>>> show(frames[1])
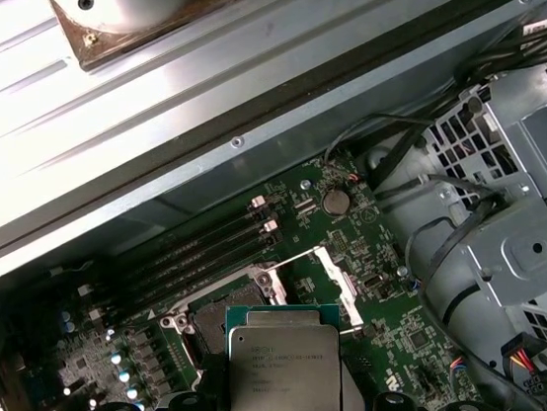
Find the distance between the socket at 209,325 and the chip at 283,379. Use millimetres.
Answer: 161 mm
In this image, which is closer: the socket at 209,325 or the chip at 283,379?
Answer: the chip
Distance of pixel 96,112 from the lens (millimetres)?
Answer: 335 mm
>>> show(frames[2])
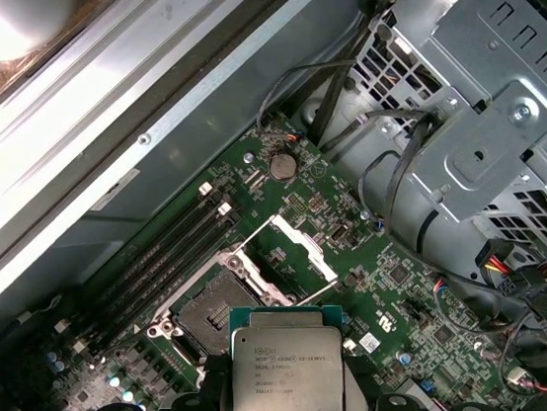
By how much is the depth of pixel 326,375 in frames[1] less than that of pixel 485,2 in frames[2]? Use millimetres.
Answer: 85 mm
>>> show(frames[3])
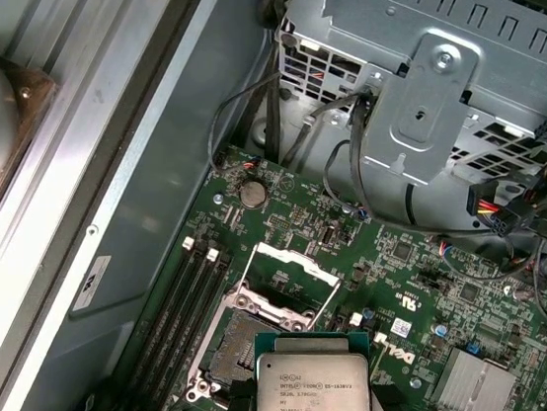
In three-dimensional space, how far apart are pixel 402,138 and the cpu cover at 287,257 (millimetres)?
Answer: 126 mm
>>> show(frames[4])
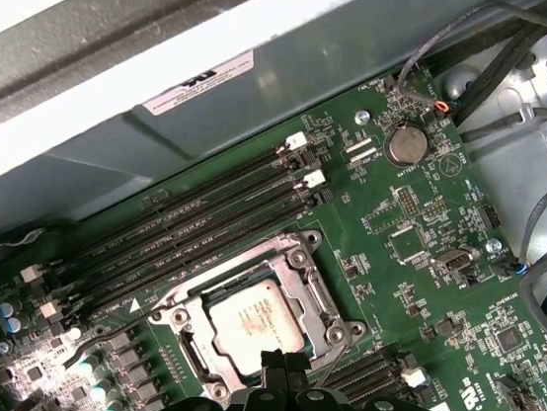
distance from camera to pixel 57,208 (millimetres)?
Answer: 175 mm
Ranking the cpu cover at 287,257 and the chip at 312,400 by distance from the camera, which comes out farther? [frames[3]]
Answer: the cpu cover
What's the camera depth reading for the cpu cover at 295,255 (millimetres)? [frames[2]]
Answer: 303 mm
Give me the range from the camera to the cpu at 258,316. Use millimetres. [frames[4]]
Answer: 203 mm
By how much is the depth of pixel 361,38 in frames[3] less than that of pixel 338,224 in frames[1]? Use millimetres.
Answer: 75 mm
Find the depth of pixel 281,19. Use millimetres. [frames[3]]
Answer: 250 mm
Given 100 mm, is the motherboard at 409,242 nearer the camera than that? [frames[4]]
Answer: no
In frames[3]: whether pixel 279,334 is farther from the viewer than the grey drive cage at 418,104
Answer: no
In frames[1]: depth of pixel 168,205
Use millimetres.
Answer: 241 mm
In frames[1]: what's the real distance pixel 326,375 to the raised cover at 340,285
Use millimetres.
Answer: 159 mm
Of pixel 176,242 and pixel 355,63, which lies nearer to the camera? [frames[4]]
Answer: pixel 355,63
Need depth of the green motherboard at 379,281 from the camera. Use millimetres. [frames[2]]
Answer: 304 mm
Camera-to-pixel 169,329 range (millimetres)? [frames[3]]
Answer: 297 mm
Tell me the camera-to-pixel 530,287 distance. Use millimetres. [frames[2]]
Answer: 224 mm
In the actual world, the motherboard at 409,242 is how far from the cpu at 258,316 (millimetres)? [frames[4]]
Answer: 91 mm
